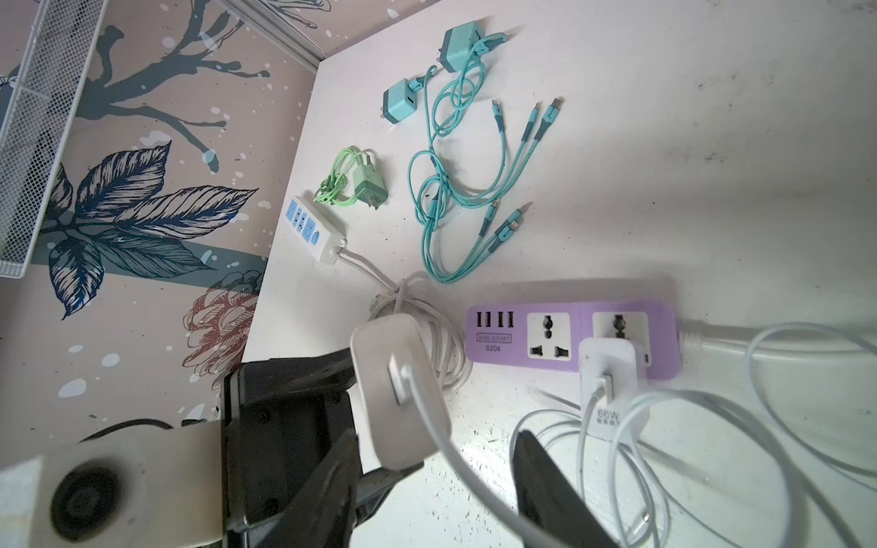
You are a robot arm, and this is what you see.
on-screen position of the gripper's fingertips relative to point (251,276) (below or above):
Below.
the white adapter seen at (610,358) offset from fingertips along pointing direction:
68 mm.
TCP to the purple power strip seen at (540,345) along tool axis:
132 mm.
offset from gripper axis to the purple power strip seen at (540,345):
85 mm to the right, 74 mm down.
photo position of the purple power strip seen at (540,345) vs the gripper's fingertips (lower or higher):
Higher.
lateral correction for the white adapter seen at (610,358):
Right.
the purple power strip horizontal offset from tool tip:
85 mm to the right.
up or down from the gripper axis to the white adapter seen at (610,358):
Down.
